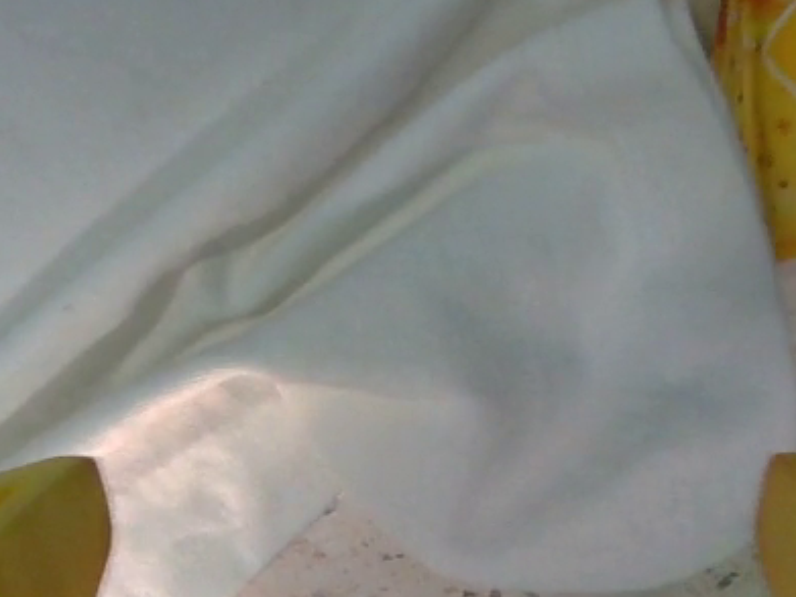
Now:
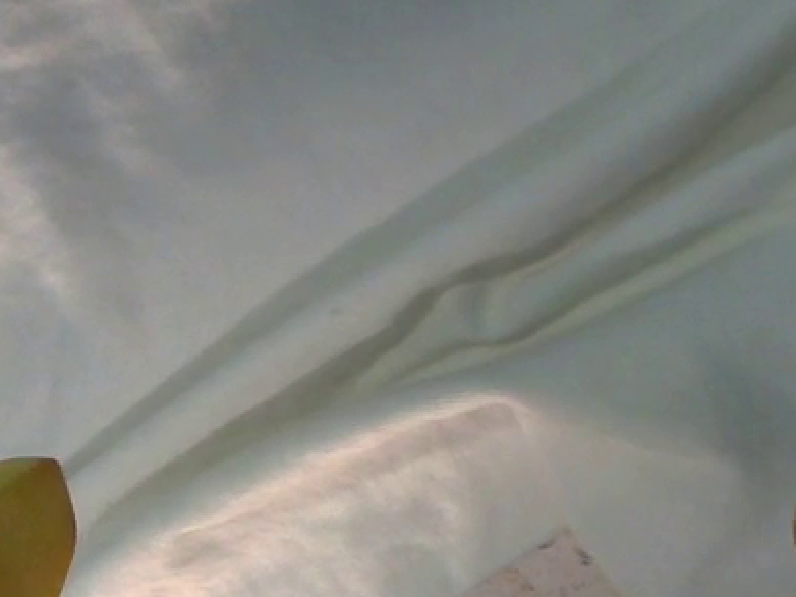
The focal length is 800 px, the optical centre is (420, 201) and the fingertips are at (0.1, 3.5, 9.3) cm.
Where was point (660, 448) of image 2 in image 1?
[413, 395]
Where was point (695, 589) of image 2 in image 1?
[459, 524]
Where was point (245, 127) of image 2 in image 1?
out of view
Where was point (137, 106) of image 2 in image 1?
out of view
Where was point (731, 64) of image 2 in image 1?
[431, 9]
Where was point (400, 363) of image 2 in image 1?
[152, 352]
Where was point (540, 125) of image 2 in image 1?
[257, 89]
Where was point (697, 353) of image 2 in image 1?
[429, 298]
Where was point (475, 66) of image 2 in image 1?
[183, 35]
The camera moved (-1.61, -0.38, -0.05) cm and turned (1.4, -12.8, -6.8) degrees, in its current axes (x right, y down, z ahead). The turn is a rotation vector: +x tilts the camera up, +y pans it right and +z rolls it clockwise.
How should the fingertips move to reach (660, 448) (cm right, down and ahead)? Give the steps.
Match in image 1: (413, 395)
Lens distortion: small
Without the rotation = (413, 395) rotated by (-1.4, 12.8, 6.8) degrees = (569, 429)
Parallax in x = 569 - 660 = -91 px
Pixels from centre = 569 - 420 = 149 px
Depth = (focal length * move right - pixels from centre * move ahead) / parallax = (800 * (-1.61) - 149 * (-0.05)) / (-91) = (-1288 - (-7.45)) / (-91) = -1280.55 / (-91) = 14.1 cm
Right of the camera = (x - centre x) * depth / focal length = (660 - 420) * 14.1 / 800 = 4.2 cm
Down from the camera = (y - centre y) * depth / focal length = (448 - 201) * 14.1 / 800 = 4.4 cm
Offset = (right, down, depth) - fingertips = (4.2, 4.4, 14.1) - (0.1, 3.5, 9.3) = (4.1, 0.9, 4.8) cm
Is that point where the fingertips would close? no
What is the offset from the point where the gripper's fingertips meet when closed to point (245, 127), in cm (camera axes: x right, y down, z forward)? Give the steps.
Match in image 1: out of view, so can't triangulate
Depth by eye ~ 16.2 cm
Right of the camera = (x - centre x) * depth / focal length = (245 - 420) * 16.2 / 800 = -3.5 cm
Down from the camera = (y - centre y) * depth / focal length = (127 - 201) * 16.2 / 800 = -1.5 cm
Offset = (right, down, depth) - fingertips = (-3.5, -1.5, 16.2) - (0.1, 3.5, 9.3) = (-3.6, -5.0, 6.9) cm
Is that point where the fingertips would close? no
